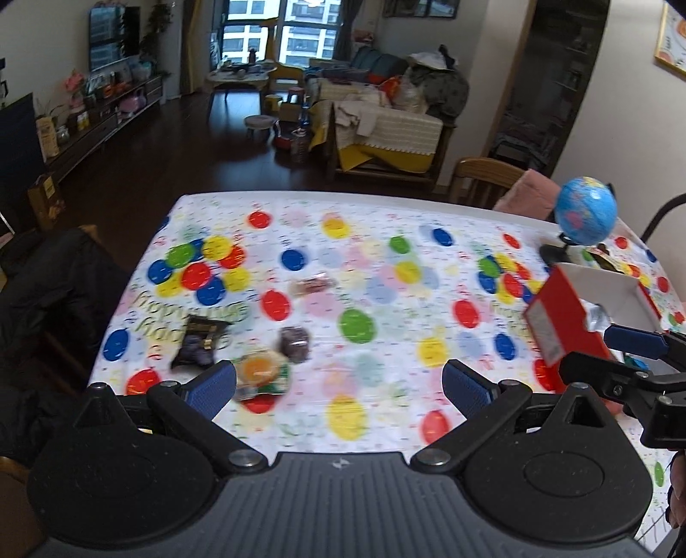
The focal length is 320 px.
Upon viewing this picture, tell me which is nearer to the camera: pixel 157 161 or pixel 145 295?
pixel 145 295

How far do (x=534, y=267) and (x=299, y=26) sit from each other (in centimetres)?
468.0

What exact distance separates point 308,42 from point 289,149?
2.65m

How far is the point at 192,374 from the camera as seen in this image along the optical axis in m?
0.30

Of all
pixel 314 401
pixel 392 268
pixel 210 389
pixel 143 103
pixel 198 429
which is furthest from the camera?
pixel 143 103

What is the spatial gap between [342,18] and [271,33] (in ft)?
3.32

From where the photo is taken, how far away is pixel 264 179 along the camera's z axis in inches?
80.60

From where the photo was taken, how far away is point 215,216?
497mm

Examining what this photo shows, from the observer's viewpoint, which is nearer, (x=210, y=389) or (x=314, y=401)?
(x=210, y=389)

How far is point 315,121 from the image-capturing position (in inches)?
82.60

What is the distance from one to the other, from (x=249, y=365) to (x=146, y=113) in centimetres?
406.4

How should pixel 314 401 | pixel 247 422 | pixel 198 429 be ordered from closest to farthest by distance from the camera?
pixel 198 429
pixel 247 422
pixel 314 401

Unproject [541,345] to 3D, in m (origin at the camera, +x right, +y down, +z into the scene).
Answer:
(0.292, 0.085, 0.396)

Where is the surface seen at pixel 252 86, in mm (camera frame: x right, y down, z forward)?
(-882, -2012, 2695)

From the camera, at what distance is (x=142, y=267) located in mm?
392

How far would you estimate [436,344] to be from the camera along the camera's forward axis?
0.38 meters

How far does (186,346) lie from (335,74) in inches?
112.45

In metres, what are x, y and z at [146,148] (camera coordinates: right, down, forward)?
(-1.684, -1.199, 2.239)

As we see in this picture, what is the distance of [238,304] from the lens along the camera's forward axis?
0.38 metres

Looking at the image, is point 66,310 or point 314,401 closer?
point 314,401

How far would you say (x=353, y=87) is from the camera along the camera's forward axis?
6.891 feet

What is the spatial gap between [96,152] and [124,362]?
3.02 meters

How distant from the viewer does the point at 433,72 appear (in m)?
1.71
